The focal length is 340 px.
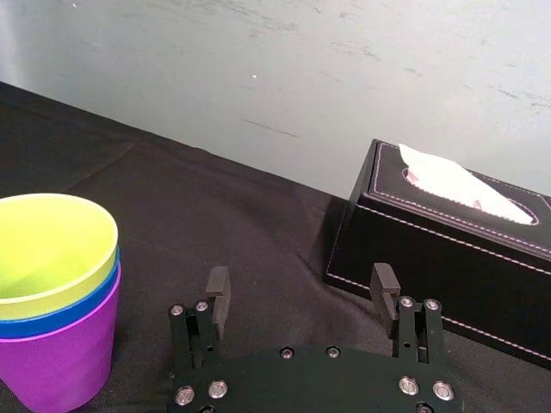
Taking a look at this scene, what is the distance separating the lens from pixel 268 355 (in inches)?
4.95

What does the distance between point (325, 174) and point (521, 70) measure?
0.358m

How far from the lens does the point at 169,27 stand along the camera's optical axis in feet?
2.094

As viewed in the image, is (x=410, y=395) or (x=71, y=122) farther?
(x=71, y=122)

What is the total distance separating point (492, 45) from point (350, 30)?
0.215m

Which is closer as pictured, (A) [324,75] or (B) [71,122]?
(B) [71,122]

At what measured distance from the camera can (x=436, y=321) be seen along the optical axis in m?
0.150

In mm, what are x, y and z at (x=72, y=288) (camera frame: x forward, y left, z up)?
(123, 75, -28)

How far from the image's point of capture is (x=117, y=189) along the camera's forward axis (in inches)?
13.34

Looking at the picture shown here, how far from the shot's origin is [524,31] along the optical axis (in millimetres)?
487

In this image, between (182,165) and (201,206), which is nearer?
(201,206)

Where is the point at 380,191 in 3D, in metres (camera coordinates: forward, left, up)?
(0.252, -0.075, 0.015)

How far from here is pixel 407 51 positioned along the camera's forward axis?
0.543m

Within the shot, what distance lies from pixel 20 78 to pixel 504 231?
3.324 ft

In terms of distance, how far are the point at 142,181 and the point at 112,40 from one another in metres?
0.497

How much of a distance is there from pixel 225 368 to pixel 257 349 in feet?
0.376

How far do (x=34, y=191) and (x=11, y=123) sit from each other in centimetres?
15.1

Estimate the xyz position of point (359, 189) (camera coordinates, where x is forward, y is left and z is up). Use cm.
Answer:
(26.6, -6.3, 1.7)

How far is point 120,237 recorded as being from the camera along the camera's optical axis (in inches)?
11.32

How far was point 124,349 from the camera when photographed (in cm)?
21.0

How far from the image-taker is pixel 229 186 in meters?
0.387

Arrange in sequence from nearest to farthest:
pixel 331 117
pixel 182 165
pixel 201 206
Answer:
pixel 201 206 → pixel 182 165 → pixel 331 117

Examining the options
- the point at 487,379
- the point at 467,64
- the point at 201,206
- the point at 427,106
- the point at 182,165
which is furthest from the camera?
the point at 427,106
